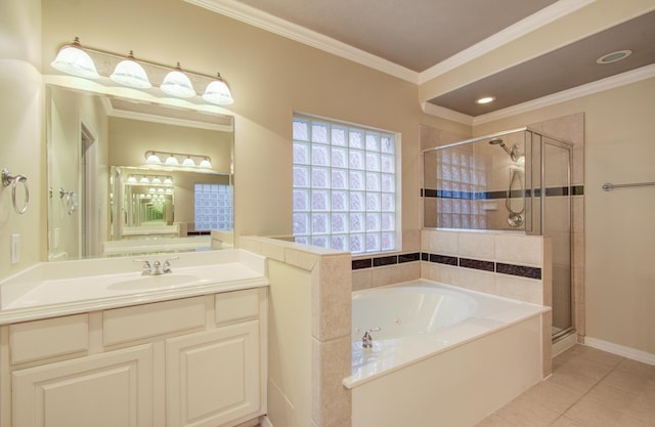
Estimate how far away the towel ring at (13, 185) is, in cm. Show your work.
Edge pixels: (11, 172), (18, 213)
Actual size ≈ 17.0 cm
Size in pixels = √((18 − 11)² + (213 − 172)²) = 42 px
Focal length ≈ 290 px
Distance from the camera = focal length × actual size ÷ size in pixels = 290 × 17.0 ÷ 42 = 117.4 cm
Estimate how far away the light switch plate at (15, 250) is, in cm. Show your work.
Edge pixels: (15, 233), (15, 264)
Actual size ≈ 12.8 cm
Size in pixels = 264 − 233 = 31 px
Distance from the camera = focal length × actual size ÷ size in pixels = 290 × 12.8 ÷ 31 = 119.7 cm
